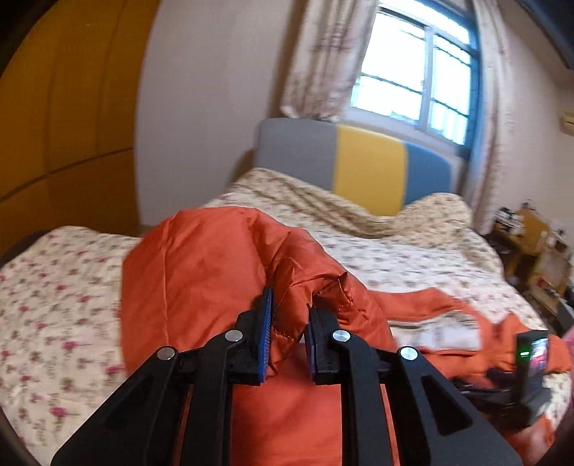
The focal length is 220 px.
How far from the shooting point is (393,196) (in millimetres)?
986

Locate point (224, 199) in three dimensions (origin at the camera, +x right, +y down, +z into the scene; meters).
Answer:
(-0.222, -0.143, 0.758)

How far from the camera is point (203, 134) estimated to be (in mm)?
1186

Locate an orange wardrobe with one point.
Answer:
(64, 107)

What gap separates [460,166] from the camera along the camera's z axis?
1163 millimetres

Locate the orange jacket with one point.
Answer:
[201, 265]

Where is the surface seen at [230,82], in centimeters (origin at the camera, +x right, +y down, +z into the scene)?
(-33.3, -92.9, 103.1)

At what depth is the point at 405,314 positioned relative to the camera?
305 millimetres

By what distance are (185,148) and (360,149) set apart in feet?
3.44

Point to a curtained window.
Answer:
(416, 68)

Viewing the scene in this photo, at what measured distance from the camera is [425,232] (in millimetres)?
996

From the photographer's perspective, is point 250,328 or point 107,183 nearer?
point 250,328

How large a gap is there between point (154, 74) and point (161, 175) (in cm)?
74.7

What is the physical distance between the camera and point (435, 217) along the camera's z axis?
99.3 centimetres

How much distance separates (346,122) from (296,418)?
139.7 cm

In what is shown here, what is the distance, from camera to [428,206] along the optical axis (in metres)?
0.99

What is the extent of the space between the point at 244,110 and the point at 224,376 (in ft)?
4.42

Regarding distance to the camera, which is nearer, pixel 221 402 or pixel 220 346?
pixel 221 402

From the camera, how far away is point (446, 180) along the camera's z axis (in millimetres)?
1011

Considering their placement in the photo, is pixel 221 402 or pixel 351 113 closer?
pixel 221 402
